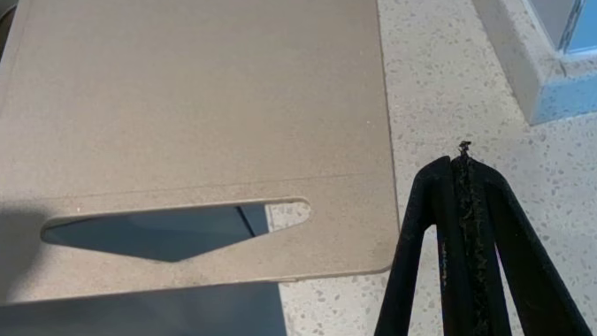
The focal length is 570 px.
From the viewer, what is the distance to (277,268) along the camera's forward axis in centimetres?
32.1

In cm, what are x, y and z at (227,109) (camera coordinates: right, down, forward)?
(-4.3, -3.7, 38.2)

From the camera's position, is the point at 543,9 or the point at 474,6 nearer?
the point at 543,9

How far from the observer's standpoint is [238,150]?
14.36 inches

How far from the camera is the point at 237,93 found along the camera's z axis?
388 millimetres

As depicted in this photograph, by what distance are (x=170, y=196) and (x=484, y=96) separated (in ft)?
0.67

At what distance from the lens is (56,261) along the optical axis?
0.34 metres

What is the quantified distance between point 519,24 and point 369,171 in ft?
0.42

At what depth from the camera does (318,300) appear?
31.3 cm

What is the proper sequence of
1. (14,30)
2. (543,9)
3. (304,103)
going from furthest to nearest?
(14,30)
(304,103)
(543,9)

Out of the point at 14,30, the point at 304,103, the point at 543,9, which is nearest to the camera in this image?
the point at 543,9

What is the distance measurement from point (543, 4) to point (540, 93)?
0.05 m

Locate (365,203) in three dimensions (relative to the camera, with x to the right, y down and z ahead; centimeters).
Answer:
(4.0, 2.1, 33.3)

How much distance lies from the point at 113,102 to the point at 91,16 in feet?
0.27

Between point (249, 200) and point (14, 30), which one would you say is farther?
point (14, 30)

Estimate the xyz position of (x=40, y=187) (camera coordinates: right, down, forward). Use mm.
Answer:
(-150, 12, 372)

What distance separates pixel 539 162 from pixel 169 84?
24.4cm

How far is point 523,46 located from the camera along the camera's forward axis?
1.068 ft

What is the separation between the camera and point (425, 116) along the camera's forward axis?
1.186 ft

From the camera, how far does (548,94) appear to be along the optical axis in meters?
0.32

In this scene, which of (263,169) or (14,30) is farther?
(14,30)

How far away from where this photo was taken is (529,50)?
0.32m

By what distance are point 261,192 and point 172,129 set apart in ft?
0.25
